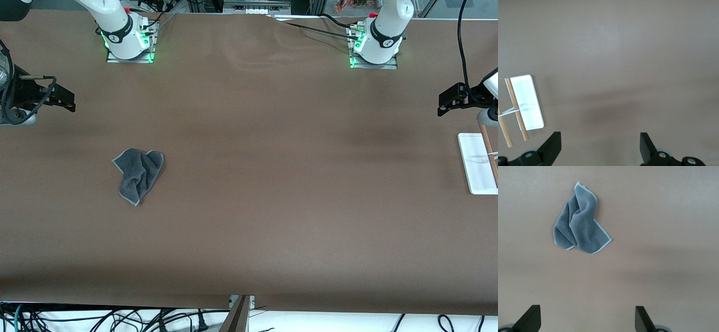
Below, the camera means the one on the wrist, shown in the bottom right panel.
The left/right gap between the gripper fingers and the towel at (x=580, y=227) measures 45 millimeters to the left.
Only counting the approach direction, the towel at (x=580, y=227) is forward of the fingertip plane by 338 millimeters.
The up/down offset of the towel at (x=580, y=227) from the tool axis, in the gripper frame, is 91 millimeters up.
